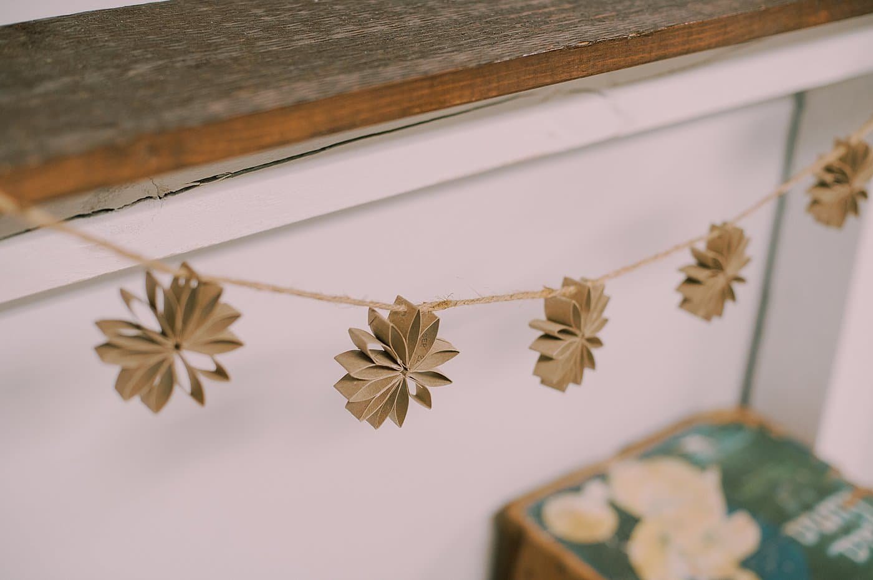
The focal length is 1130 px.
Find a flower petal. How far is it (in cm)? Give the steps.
Location: (362, 366)
Edges: (333, 357), (396, 373)
Size in the image = sqrt((396 - 333)**2 + (373 - 357)**2) = 65 px
True size ~ 3.8 cm
Depth = focal length * true size / size in the image = 1130 * 3.8 / 65 = 66.1 cm
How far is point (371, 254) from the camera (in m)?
0.849
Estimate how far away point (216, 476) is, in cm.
84.6
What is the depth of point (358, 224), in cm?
83.2
